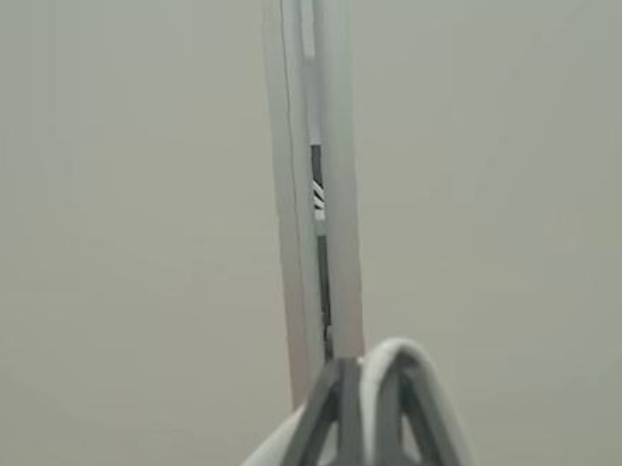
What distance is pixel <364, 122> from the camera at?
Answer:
656mm
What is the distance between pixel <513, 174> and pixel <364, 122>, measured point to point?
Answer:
146mm
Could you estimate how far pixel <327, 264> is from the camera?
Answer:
678mm
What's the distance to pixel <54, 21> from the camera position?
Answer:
692mm
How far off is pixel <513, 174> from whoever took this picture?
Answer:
634mm
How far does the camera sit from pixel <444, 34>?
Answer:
639mm
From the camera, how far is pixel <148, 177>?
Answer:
688mm
